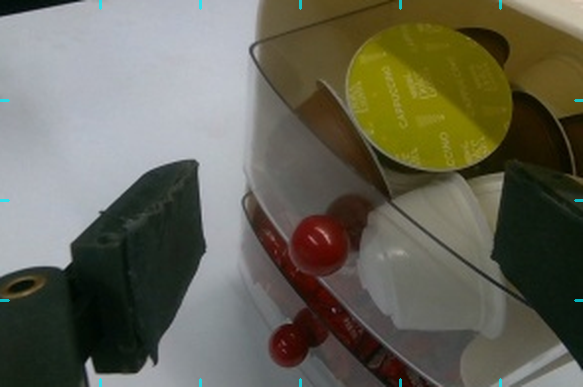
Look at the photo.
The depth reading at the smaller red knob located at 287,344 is 18 cm.
